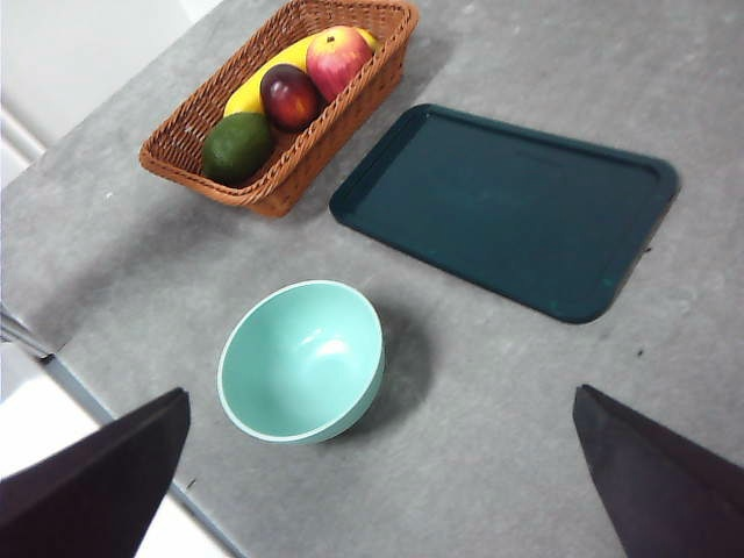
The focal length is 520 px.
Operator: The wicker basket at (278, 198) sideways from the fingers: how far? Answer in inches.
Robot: left 4 in
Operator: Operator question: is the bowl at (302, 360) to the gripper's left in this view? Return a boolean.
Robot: true
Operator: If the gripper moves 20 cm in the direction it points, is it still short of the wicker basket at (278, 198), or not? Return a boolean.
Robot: true
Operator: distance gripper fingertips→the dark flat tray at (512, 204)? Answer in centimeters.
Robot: 36 cm
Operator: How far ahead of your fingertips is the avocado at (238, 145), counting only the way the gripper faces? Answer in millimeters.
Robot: 426 mm
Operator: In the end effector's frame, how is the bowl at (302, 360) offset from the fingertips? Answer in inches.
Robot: left 2 in, down 5 in, forward 10 in
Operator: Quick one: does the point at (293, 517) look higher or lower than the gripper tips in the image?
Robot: lower
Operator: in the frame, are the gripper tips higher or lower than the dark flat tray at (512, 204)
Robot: lower
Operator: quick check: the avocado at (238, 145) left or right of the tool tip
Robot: left
